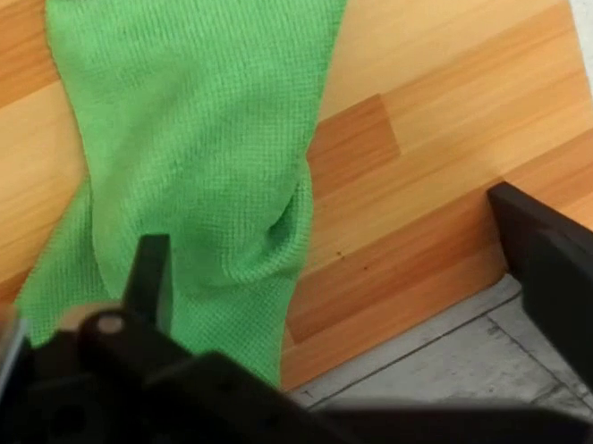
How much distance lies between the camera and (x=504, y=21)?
0.269m

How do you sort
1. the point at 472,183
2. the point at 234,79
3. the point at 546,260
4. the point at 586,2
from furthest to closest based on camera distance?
1. the point at 586,2
2. the point at 472,183
3. the point at 234,79
4. the point at 546,260

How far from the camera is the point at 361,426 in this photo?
95mm

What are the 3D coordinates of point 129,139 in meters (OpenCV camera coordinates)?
(-0.060, -0.030, 0.232)

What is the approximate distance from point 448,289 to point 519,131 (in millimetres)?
77

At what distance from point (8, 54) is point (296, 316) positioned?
0.522 feet

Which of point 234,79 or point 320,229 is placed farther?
point 320,229

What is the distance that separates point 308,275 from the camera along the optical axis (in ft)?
0.937

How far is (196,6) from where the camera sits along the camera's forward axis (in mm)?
221

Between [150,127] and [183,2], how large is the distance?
4.5 cm

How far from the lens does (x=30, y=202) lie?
0.802ft

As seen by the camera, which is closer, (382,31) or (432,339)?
(382,31)

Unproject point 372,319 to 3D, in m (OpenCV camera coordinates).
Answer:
(0.034, 0.044, 0.304)

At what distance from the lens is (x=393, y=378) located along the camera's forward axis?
306 millimetres

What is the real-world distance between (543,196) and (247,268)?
0.470ft

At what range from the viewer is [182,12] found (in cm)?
22.1

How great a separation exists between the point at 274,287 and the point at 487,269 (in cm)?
10.8

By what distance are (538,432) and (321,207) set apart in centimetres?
18.6

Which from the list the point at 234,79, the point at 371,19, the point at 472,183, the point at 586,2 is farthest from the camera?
the point at 586,2

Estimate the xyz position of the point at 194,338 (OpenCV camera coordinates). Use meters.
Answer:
(-0.040, 0.045, 0.255)

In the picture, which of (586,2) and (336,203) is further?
(586,2)

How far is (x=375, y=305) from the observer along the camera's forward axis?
30.1 centimetres

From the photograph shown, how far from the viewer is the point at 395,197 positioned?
28.4 centimetres
